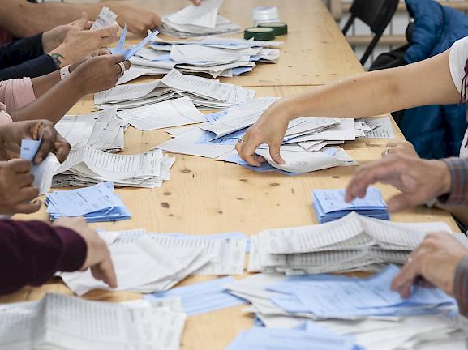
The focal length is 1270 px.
distance from camera to the pile of ballot papers seen at (339, 245): 1.76 m
the blue ballot paper seen at (355, 296) or the pile of ballot papers seen at (339, 245) larger: the pile of ballot papers
